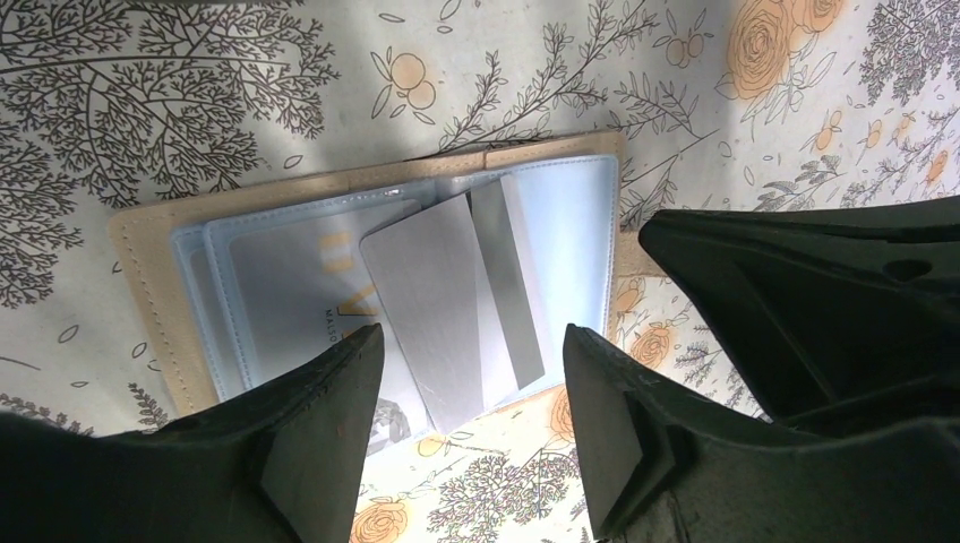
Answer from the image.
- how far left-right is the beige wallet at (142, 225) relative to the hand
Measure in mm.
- Lining my fingers up with the beige wallet at (142, 225) takes a sideways move of 83 millimetres to the left.
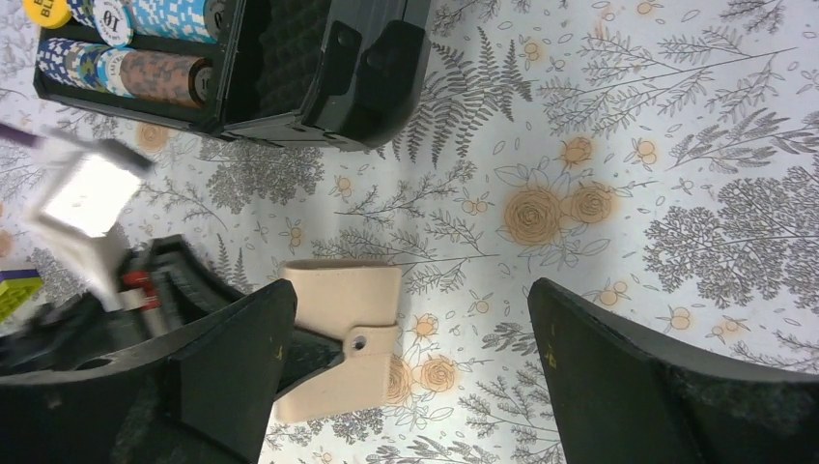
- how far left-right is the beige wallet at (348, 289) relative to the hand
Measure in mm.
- Lining my fingers up with the beige wallet at (348, 289) takes a sideways move of 41 millimetres to the left.
